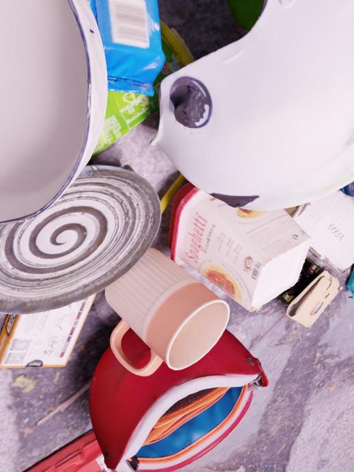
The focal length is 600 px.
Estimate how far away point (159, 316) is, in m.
0.577
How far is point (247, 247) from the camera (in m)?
0.584
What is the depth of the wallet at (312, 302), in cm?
87.2
